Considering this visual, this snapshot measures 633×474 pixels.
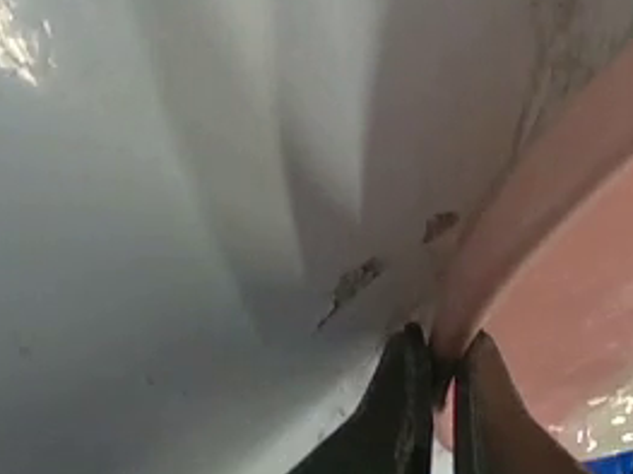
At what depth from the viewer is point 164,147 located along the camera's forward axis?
99 millimetres

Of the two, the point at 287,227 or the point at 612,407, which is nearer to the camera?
the point at 287,227

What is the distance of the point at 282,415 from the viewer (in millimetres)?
143

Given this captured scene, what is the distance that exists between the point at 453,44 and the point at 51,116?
0.060 m

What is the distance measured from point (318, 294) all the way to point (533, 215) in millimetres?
35

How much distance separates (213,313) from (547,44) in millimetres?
69

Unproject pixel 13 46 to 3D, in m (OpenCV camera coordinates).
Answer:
(-0.025, -0.016, 0.082)

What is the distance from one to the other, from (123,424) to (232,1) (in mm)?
52

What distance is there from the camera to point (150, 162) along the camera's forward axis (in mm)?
99

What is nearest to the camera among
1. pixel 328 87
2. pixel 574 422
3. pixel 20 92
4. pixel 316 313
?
pixel 20 92

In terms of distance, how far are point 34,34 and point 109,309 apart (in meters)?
0.033

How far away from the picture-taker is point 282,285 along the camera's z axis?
126 mm

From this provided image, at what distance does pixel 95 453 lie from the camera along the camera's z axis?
11.5 centimetres

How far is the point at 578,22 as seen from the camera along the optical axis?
0.497ft

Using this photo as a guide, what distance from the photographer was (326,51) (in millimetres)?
110

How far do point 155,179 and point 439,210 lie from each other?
0.193 feet

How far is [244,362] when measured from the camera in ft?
0.422

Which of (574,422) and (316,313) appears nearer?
(316,313)

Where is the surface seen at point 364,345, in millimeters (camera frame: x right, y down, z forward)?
(8, 17, 151)

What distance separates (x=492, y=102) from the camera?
0.143 m

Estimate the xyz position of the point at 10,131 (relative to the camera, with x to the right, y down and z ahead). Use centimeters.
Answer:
(-2.6, -0.9, 8.5)

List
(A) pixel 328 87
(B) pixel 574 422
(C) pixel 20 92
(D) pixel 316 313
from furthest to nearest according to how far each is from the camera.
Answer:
1. (B) pixel 574 422
2. (D) pixel 316 313
3. (A) pixel 328 87
4. (C) pixel 20 92

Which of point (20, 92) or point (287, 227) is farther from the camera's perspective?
point (287, 227)
